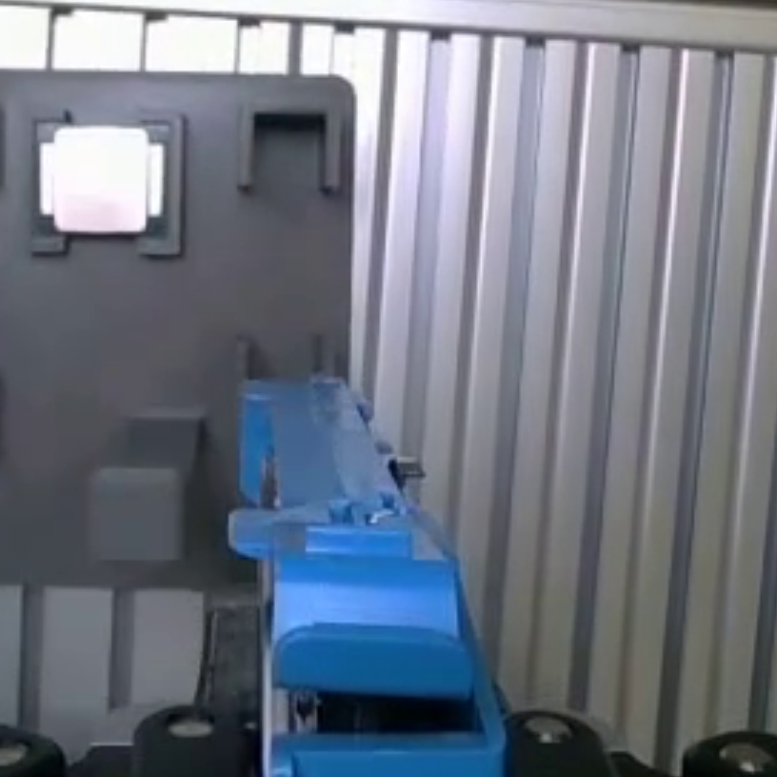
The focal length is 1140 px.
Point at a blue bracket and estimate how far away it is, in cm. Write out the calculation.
Pixel: (381, 715)
Opposite edges: (265, 680), (478, 652)
Size in the image = sqrt((478 - 265)^2 + (680 - 652)^2) = 215 px
Real size ≈ 2.2 cm
Distance = focal length * real size / size in the image = 1140 * 2.2 / 215 = 11.7 cm
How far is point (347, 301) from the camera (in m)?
0.47
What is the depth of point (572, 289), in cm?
47.8
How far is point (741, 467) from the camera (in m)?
0.48
